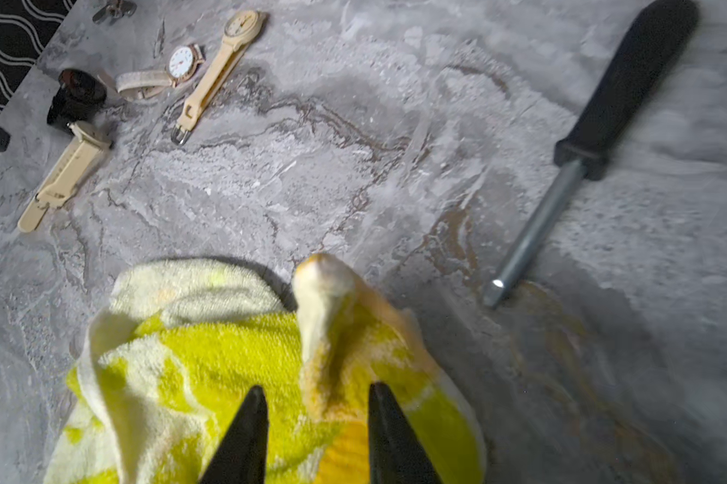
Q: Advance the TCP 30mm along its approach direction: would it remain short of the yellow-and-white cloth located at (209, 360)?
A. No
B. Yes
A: B
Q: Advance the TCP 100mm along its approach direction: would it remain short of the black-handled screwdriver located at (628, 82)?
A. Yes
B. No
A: B
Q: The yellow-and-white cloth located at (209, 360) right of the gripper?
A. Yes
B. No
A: B
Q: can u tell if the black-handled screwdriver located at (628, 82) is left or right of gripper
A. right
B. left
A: A
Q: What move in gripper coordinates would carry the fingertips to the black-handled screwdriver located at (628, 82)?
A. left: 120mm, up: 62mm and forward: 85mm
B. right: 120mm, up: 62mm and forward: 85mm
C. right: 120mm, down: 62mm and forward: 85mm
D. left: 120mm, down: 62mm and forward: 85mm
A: B
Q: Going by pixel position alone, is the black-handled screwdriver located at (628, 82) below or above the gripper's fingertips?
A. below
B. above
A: B
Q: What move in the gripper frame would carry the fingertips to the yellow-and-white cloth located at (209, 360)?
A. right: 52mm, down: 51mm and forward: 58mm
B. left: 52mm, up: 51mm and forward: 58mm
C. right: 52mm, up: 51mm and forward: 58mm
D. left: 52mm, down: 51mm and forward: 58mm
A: D
